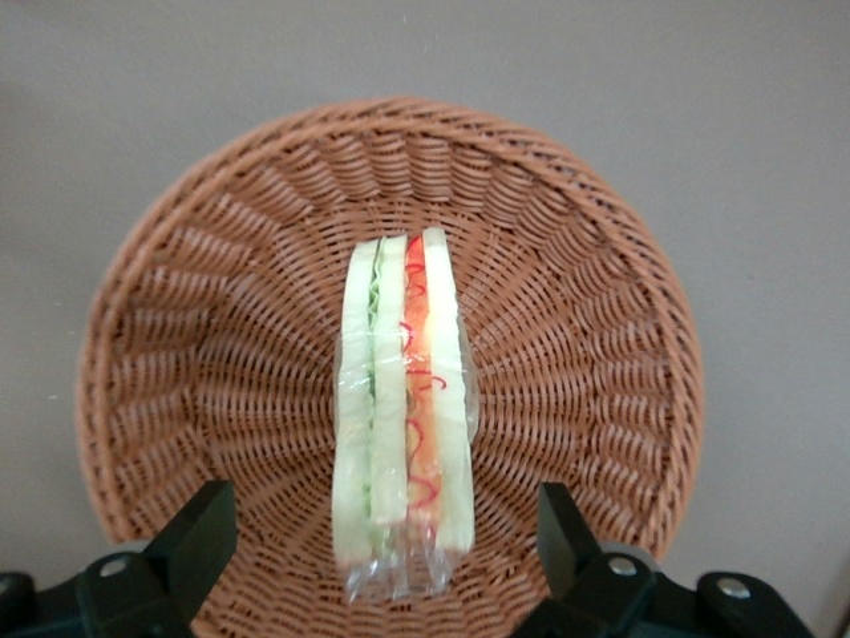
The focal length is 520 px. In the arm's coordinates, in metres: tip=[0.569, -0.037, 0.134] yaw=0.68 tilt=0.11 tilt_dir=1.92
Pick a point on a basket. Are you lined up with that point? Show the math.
Basket: at (214, 344)
Spot straight below the gripper: (391, 477)
Offset right in the picture ≈ -0.099 m
Offset up in the picture ≈ 0.036 m
Picture right, in the arm's axes = (cos(yaw), sin(yaw)) = (cos(0.68), sin(0.68)) = (0.778, 0.629)
Picture up, in the arm's axes = (-sin(yaw), cos(yaw)) = (-0.629, 0.778)
Move = offset right × picture right + offset up × picture up = -0.099 × (0.778, 0.629) + 0.036 × (-0.629, 0.778) = (-0.100, -0.034) m
Goal = tip + move = (0.569, -0.037) + (-0.100, -0.034) = (0.469, -0.071) m
Length of the move = √((-0.100)² + (-0.034)²) = 0.106 m
Lined up (within 0.02 m)? 0.106 ≥ 0.02, so no
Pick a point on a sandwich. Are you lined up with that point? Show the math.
Sandwich: at (401, 412)
Spot straight below the gripper: (391, 477)
Offset right in the picture ≈ 0.004 m
Offset up in the picture ≈ 0.019 m
Picture right, in the arm's axes = (cos(yaw), sin(yaw)) = (cos(0.68), sin(0.68)) = (0.778, 0.629)
Picture up, in the arm's axes = (-sin(yaw), cos(yaw)) = (-0.629, 0.778)
Move = offset right × picture right + offset up × picture up = 0.004 × (0.778, 0.629) + 0.019 × (-0.629, 0.778) = (-0.009, 0.017) m
Goal = tip + move = (0.569, -0.037) + (-0.009, 0.017) = (0.560, -0.020) m
Length of the move = √((-0.009)² + 0.017²) = 0.019 m
Lined up (within 0.02 m)? 0.019 < 0.02, so yes
